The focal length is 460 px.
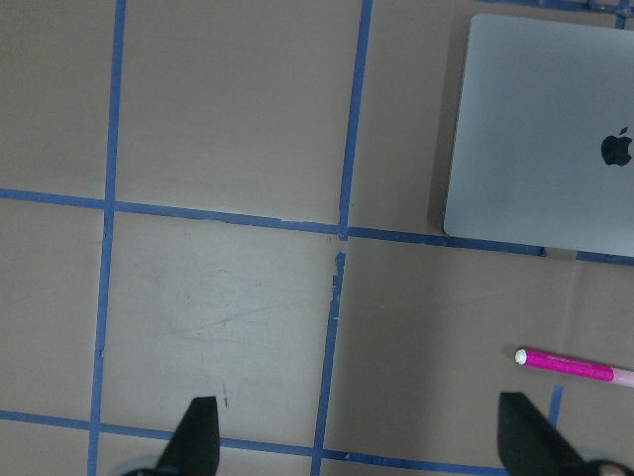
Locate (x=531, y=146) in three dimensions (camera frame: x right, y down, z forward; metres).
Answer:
(0.207, -0.091, 0.448)

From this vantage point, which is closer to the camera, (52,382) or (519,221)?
(519,221)

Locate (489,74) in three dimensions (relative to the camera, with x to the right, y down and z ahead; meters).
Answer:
(0.164, -0.159, 0.443)

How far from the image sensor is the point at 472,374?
1.572ft

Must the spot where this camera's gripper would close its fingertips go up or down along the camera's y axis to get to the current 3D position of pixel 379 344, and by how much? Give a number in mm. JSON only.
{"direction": "down", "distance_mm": 52}

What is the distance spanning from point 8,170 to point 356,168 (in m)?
0.356

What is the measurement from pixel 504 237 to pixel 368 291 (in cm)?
14.6

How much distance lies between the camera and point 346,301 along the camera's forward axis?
475 mm

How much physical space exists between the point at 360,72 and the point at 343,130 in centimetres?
5.8

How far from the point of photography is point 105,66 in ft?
1.501

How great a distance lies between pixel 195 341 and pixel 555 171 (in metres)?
0.402

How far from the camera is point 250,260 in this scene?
473mm

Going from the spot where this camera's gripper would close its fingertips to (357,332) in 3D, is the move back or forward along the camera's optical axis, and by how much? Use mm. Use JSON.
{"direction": "forward", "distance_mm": 318}

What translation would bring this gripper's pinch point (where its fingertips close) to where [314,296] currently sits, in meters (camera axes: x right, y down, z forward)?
(-0.018, 0.001, 0.315)

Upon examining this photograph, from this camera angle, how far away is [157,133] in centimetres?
46.3

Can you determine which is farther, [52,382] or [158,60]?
[52,382]

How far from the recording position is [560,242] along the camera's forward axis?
45.6cm

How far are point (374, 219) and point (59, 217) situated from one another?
1.064 ft

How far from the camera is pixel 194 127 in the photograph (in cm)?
46.1

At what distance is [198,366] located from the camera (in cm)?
48.6

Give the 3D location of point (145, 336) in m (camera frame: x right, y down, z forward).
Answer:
(-0.184, 0.102, 0.484)

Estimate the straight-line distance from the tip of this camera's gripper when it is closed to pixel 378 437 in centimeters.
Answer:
36.6

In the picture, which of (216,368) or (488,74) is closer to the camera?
(488,74)

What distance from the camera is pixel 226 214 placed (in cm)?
46.8

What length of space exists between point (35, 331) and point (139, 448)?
16.7cm
